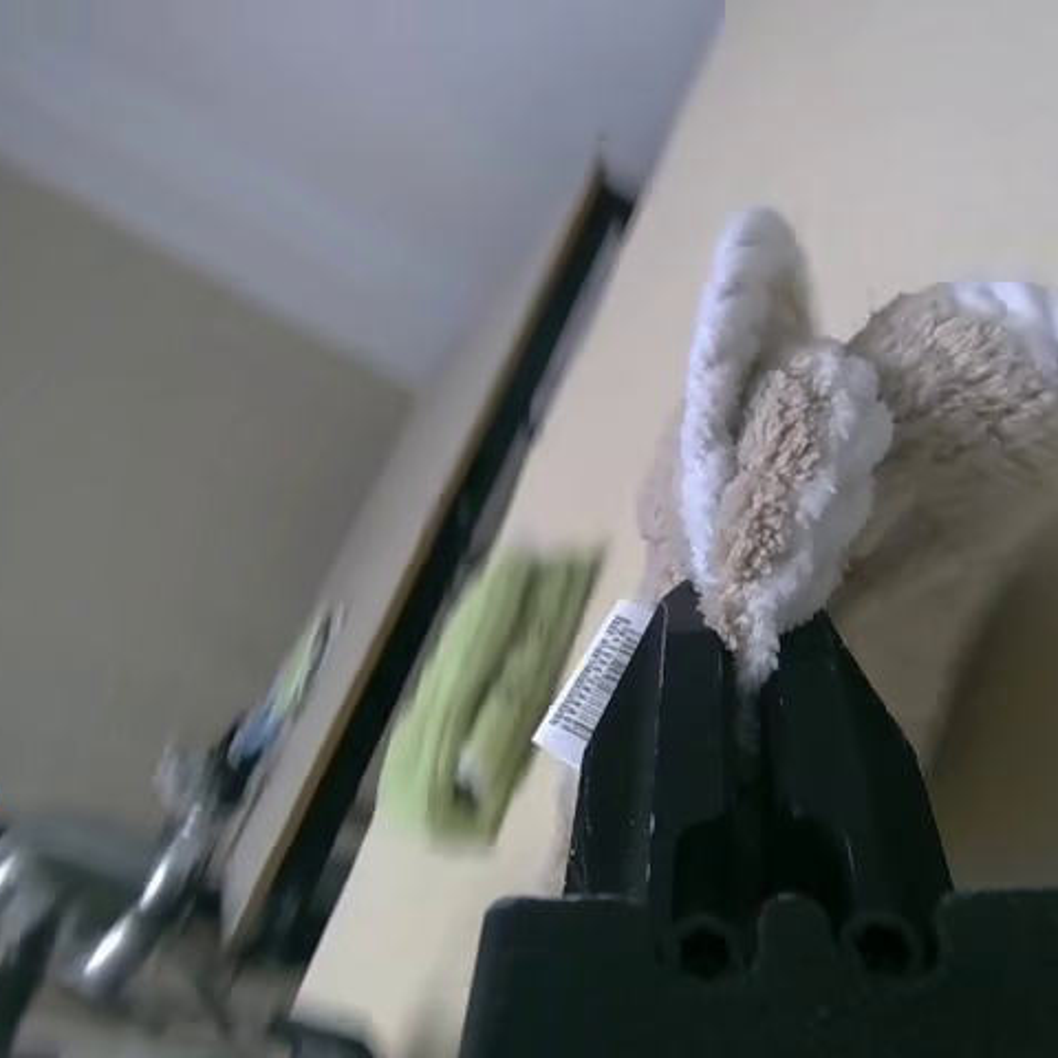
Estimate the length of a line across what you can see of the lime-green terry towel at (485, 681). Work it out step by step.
Physical size ≈ 16.4 cm
Edges: (428, 831), (534, 553)
Size in the image = sqrt((534 - 428)^2 + (831 - 553)^2) = 298 px
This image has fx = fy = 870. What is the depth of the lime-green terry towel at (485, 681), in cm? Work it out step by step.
Distance = focal length * physical size / size in the image = 870 * 16.4 / 298 = 47.9 cm
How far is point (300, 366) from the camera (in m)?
2.094
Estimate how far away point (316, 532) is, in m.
2.091
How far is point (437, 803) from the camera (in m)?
0.454
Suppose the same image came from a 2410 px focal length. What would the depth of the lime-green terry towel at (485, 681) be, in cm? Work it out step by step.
Distance = focal length * physical size / size in the image = 2410 * 16.4 / 298 = 132.6 cm
